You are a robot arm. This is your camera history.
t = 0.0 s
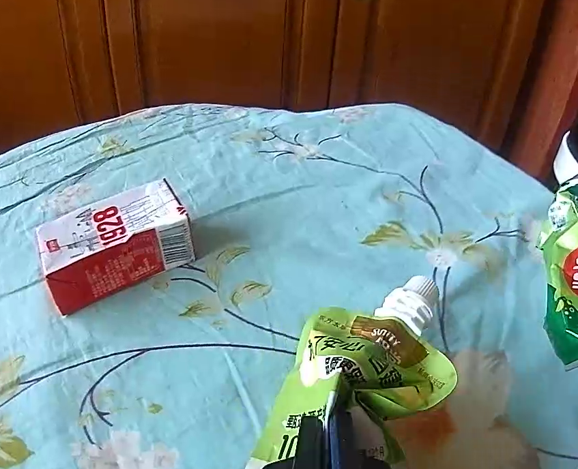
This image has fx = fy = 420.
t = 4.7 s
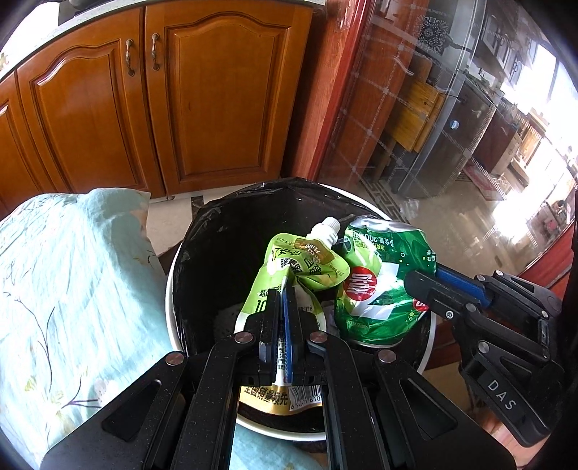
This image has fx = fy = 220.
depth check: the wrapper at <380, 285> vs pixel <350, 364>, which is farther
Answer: the wrapper at <380, 285>
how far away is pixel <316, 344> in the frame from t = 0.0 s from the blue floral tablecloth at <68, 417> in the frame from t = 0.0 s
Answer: roughly 11.8 centimetres
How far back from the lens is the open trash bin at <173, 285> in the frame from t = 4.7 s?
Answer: roughly 12.4 centimetres
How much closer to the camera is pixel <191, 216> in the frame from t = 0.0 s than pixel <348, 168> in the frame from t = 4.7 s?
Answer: 27.6 centimetres
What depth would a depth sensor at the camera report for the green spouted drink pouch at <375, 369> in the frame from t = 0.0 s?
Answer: roughly 12.4 centimetres
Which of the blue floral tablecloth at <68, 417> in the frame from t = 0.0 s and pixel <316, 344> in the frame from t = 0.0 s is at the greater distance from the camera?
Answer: the blue floral tablecloth at <68, 417> in the frame from t = 0.0 s
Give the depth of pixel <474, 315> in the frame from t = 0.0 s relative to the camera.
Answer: roughly 20.3 centimetres
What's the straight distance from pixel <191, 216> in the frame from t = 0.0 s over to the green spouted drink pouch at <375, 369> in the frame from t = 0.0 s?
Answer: roughly 17.4 centimetres
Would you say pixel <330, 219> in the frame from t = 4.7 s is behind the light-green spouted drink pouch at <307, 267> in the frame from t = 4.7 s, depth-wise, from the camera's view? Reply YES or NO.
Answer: YES
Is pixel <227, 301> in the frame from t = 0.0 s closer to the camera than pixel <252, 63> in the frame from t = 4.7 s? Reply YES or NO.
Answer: YES
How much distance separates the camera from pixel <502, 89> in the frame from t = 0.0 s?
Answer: roughly 85.4 centimetres
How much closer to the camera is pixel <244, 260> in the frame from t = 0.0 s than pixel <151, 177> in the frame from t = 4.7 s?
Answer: 42.9 centimetres
